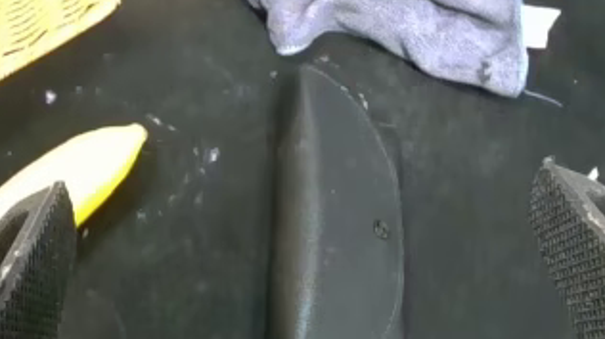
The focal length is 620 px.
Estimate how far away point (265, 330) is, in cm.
29.5
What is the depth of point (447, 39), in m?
0.380
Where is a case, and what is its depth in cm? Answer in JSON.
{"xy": [334, 286], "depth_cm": 27.5}
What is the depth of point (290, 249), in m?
0.286
